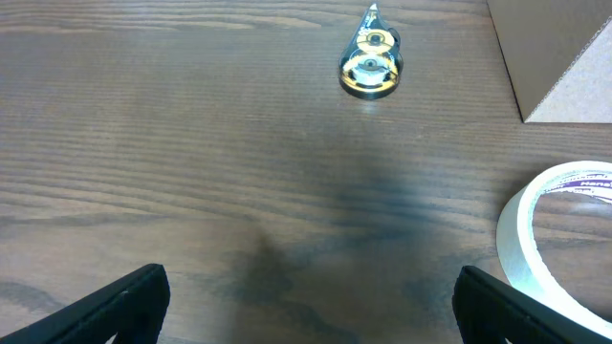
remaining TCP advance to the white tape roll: 0.08 m.
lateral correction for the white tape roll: Right: 0.15 m.
